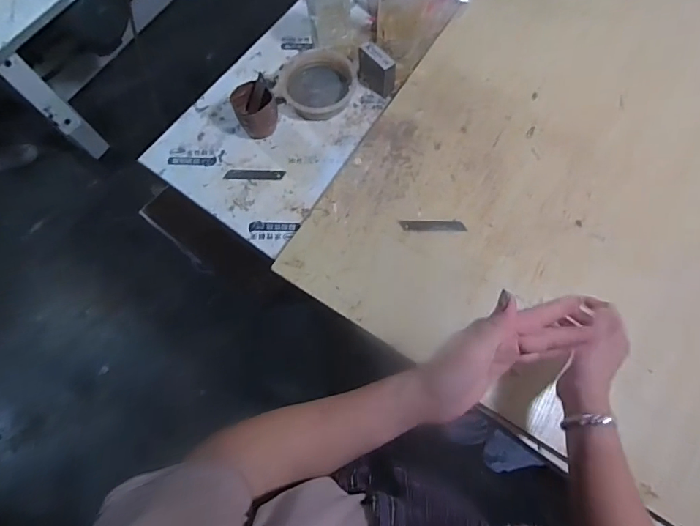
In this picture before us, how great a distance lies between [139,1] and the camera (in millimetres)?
1416

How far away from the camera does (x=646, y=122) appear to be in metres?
0.716

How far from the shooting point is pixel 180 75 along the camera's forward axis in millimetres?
1719

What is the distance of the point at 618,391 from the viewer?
1.981ft

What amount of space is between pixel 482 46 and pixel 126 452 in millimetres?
1616

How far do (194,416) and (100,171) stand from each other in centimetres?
99.2

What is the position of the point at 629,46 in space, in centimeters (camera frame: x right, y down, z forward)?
(50.4, -39.0, 77.4)

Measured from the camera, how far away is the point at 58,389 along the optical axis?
149.4cm

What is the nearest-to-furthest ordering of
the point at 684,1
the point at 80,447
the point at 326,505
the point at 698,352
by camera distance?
1. the point at 326,505
2. the point at 698,352
3. the point at 684,1
4. the point at 80,447

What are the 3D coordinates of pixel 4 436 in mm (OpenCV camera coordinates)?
(-1191, 596, 1480)

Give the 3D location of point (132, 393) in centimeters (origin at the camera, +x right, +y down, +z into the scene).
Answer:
(-75.5, 45.4, 149.1)

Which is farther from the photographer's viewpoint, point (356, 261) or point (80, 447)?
point (80, 447)

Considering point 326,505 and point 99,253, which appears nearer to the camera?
point 326,505

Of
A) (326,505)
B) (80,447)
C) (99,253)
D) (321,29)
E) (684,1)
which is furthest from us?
(99,253)

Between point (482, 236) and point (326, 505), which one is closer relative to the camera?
point (326, 505)

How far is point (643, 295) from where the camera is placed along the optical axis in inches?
24.77

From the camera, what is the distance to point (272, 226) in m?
0.685

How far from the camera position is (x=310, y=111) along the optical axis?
2.360 feet

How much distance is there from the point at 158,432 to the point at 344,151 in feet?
4.182

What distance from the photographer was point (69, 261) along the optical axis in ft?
5.328

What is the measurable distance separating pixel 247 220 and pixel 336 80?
30.4 centimetres

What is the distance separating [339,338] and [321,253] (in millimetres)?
760

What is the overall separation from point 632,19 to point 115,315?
1.680m
